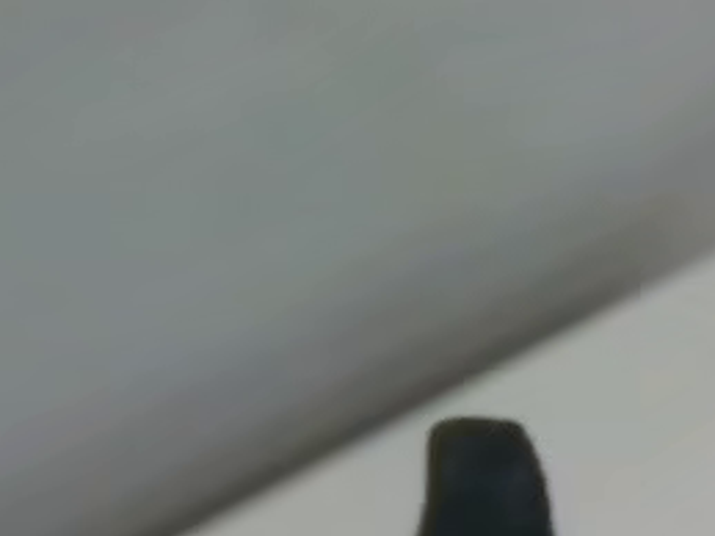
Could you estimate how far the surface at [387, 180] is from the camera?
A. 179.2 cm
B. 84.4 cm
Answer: B
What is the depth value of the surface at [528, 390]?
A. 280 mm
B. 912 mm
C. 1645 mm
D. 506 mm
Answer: B
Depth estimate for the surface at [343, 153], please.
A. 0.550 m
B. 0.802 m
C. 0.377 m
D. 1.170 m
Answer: B
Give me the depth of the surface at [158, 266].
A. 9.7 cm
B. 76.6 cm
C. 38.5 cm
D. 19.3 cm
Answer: B
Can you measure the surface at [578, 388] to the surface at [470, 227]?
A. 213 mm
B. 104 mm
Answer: B
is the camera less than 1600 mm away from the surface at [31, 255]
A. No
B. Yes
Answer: B
